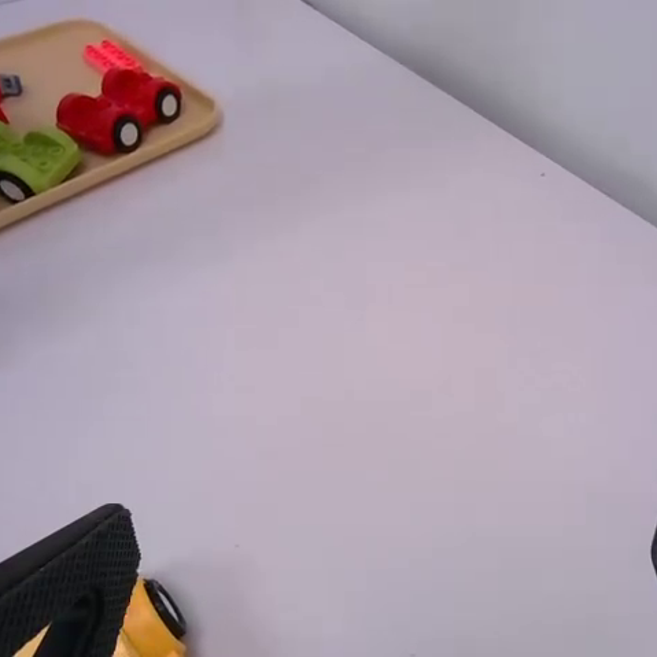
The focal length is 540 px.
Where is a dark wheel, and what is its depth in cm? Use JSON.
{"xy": [128, 129], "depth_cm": 41.9}
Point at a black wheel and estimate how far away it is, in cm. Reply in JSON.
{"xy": [8, 184], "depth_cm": 37.5}
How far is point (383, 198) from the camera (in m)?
0.403
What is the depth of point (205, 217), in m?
0.387
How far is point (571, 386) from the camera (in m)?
0.303
